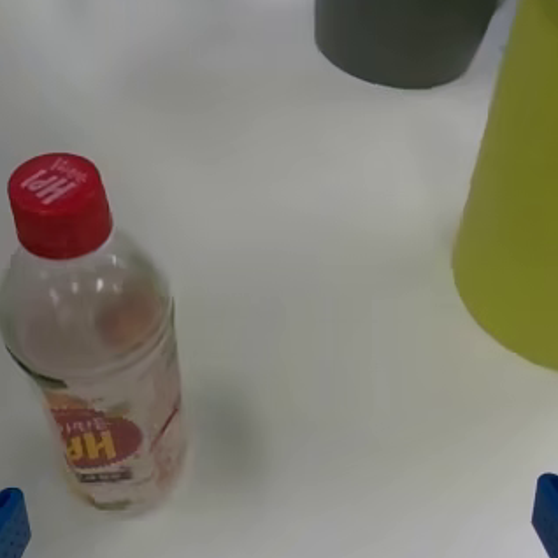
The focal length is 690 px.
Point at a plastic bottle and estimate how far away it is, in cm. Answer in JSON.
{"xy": [95, 341], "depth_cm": 24.8}
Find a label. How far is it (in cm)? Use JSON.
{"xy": [99, 441], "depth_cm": 30.6}
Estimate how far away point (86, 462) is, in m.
0.32
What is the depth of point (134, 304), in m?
0.25
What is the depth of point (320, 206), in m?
0.53
